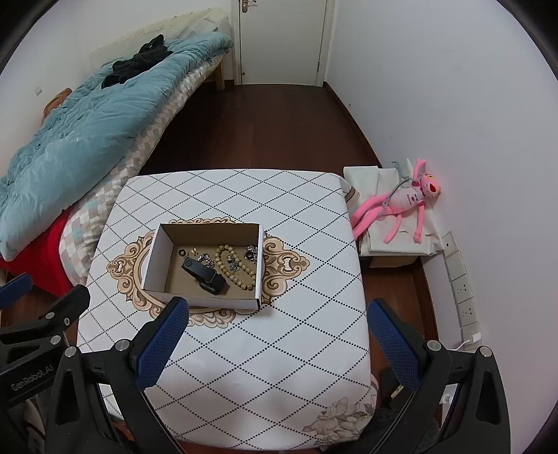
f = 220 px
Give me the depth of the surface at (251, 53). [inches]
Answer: The surface at (251, 53) sits about 58.5 in away.
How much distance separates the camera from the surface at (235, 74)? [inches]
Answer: About 65.9 in.
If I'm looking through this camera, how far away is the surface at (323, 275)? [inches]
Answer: Estimated at 14.3 in.
